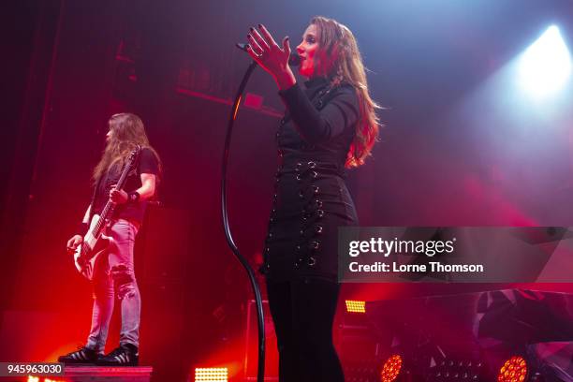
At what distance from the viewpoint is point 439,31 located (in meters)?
5.16

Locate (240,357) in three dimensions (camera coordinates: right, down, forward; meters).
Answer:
(-0.38, 1.34, 4.43)

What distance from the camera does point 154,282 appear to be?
3873 mm

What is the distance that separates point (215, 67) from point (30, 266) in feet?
7.46

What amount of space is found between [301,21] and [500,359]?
3150mm

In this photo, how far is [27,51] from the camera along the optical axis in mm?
3750

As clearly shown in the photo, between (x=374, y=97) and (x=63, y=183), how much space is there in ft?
9.93

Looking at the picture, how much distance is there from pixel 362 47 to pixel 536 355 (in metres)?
3.30

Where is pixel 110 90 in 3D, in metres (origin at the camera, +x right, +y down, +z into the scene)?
(-1.31, -0.74, 4.05)

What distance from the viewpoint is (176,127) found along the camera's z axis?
4496 mm

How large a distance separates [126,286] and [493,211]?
3.96 m

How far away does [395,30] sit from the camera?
16.8 ft

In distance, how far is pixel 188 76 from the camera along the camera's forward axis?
15.4 feet

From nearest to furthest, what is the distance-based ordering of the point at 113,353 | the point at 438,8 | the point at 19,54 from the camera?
1. the point at 113,353
2. the point at 19,54
3. the point at 438,8

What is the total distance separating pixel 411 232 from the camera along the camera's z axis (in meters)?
5.26

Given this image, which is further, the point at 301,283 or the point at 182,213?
the point at 182,213

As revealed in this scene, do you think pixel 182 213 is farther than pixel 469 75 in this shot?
No

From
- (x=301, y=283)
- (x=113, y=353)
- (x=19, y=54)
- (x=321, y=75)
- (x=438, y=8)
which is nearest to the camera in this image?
(x=301, y=283)

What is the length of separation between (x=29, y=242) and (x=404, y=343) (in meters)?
2.54

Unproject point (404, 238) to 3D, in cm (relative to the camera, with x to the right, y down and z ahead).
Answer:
(113, 45, 521)

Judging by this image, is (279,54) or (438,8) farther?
(438,8)

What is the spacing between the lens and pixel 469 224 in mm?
5660

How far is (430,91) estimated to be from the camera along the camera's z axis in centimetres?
559
